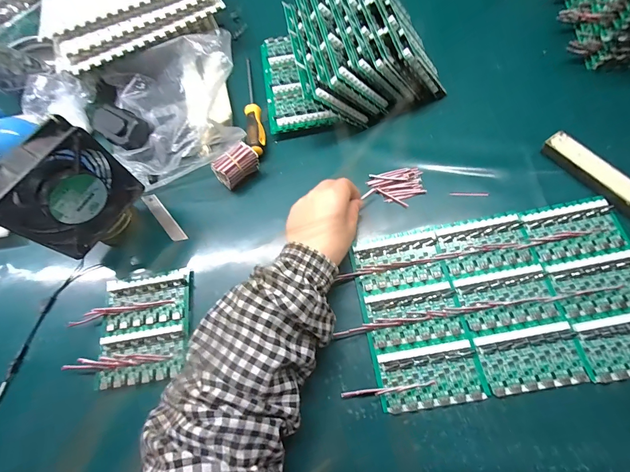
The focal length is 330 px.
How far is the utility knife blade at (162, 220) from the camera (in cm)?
45.3
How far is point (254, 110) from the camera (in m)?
0.484
